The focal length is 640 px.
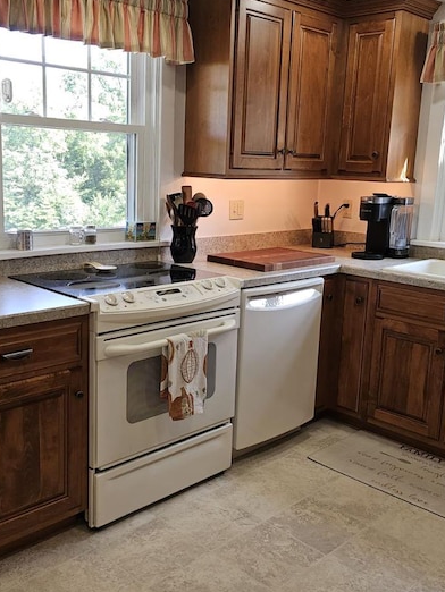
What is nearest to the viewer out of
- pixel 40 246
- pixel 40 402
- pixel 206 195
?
pixel 40 402

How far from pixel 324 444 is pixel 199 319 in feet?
3.88

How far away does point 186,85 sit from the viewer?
132 inches

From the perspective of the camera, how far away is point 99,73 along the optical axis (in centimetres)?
304

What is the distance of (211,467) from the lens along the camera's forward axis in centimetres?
299

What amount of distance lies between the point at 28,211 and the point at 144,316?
2.68ft

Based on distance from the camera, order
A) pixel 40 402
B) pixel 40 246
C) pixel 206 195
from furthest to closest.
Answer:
pixel 206 195 → pixel 40 246 → pixel 40 402

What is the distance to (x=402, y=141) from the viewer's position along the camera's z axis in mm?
3719

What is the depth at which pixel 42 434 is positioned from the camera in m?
2.35

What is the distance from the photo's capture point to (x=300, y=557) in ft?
8.13

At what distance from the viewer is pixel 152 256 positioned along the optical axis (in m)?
3.36

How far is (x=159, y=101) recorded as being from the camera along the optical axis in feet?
10.7

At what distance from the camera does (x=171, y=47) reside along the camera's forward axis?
3.13 meters

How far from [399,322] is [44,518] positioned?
1962mm

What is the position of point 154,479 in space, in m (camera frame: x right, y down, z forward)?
(-0.29, 0.78, 2.74)

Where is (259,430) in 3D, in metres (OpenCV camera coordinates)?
(0.18, 0.67, 3.23)

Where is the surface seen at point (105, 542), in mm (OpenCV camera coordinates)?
(-458, 960, 2522)

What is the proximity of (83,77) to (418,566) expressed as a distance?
2.53 m

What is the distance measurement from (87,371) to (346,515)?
4.18 ft

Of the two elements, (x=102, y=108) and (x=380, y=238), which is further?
(x=380, y=238)

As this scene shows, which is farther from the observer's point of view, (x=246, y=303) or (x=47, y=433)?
(x=246, y=303)

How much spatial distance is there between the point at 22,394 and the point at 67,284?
0.56m

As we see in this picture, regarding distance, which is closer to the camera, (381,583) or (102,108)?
(381,583)
